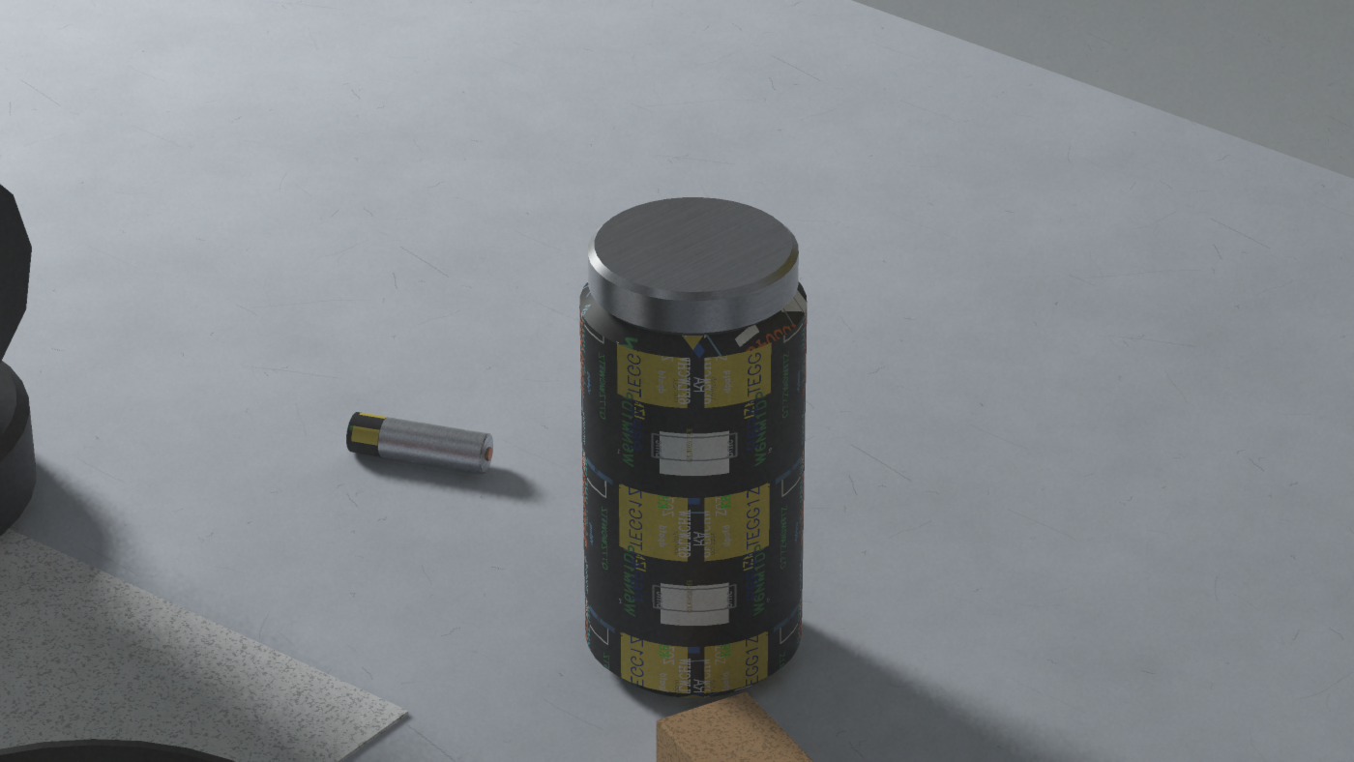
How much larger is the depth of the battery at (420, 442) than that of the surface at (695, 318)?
My estimate is 0.19 m.
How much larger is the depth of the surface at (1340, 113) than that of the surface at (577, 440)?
My estimate is 1.94 m.
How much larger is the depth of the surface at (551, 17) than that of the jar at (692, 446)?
My estimate is 0.49 m.
